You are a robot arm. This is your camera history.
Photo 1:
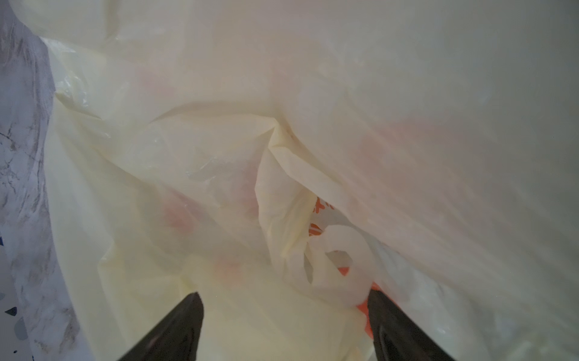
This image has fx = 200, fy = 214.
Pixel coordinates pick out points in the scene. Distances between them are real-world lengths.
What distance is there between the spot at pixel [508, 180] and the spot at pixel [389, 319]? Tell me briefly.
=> They're about 0.121 meters apart.
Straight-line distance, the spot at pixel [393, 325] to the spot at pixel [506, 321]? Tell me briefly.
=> Straight line: 0.118 meters.
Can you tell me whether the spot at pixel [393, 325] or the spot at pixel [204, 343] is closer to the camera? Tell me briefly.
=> The spot at pixel [393, 325] is closer.
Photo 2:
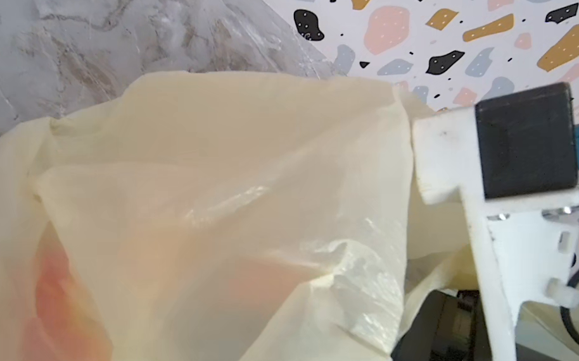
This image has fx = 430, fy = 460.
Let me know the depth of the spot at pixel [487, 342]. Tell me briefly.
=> It's 0.152 meters away.
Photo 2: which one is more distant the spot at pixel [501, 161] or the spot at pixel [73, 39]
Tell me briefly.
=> The spot at pixel [73, 39] lies farther out.
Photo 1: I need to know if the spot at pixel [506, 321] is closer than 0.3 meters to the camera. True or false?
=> True
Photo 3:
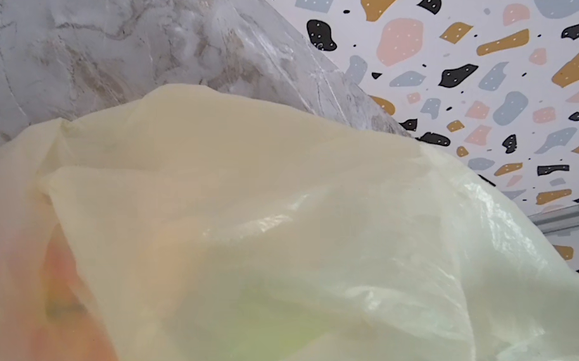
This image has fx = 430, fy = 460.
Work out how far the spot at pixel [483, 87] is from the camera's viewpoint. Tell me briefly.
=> About 0.586 meters.
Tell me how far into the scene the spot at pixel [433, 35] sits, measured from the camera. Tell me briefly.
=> It's 0.523 meters away.
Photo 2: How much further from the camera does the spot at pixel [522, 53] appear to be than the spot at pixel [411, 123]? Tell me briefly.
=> The spot at pixel [522, 53] is 0.405 meters farther back.
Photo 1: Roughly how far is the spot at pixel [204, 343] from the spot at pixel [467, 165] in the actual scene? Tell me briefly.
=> About 0.218 meters, straight-line.
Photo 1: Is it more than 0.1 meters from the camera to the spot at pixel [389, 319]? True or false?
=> False
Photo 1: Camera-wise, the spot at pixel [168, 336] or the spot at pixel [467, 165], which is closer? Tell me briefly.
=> The spot at pixel [168, 336], it seems.
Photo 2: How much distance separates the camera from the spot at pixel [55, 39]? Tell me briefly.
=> It's roughly 0.269 meters from the lens.
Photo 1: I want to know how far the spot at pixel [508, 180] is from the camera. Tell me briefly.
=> 0.123 meters, roughly.
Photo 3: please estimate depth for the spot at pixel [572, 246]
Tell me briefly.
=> It's roughly 0.804 meters from the lens.
